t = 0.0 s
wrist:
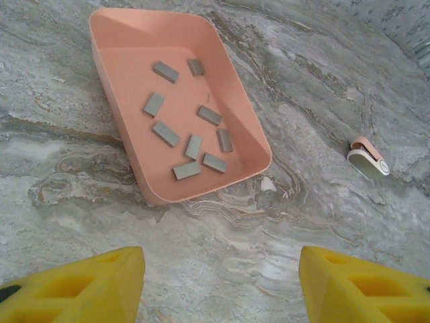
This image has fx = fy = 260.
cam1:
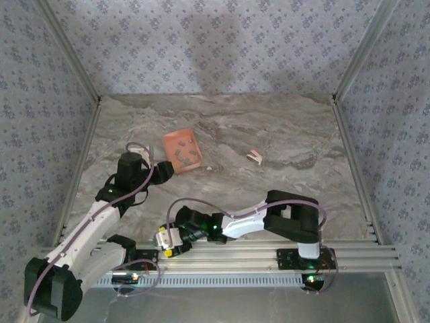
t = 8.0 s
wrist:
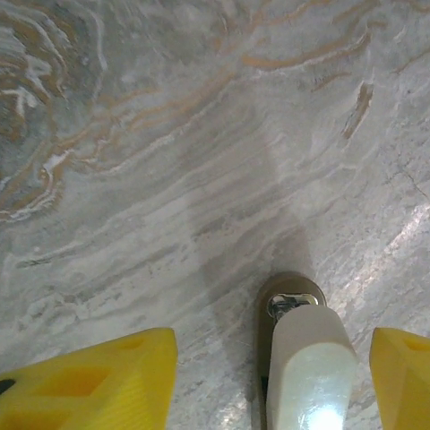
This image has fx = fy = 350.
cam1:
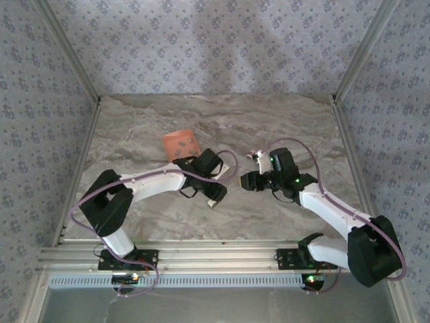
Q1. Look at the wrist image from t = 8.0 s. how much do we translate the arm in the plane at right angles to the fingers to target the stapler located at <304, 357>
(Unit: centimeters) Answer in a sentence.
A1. It needs 0.8 cm to the right and 0.2 cm down.

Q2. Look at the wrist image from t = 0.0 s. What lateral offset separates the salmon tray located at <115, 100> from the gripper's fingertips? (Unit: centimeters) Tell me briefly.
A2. Something like 8.4 cm to the left.

